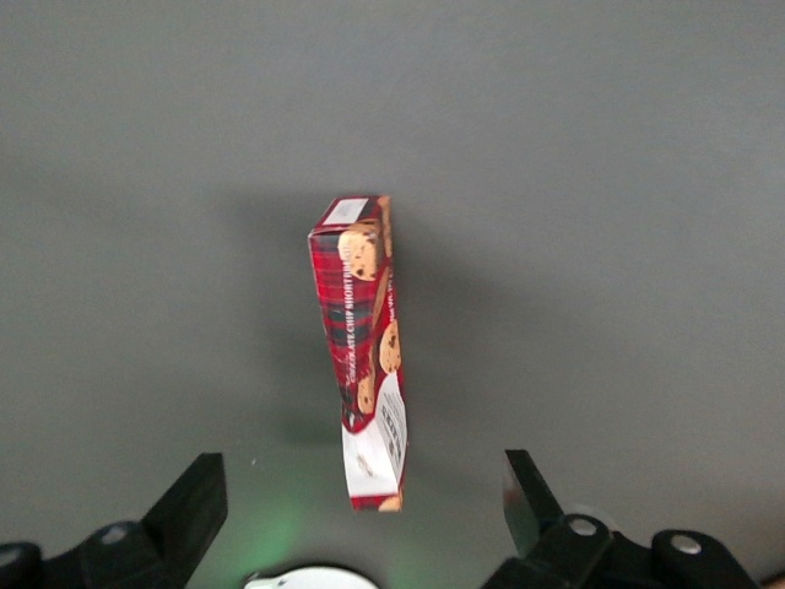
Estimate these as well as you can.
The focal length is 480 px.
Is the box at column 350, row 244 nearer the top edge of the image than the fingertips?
yes
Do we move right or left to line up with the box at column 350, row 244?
left
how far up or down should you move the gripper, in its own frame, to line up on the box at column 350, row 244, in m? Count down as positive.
-0.065
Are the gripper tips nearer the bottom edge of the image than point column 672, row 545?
no
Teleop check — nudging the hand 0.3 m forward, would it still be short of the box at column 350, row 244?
no
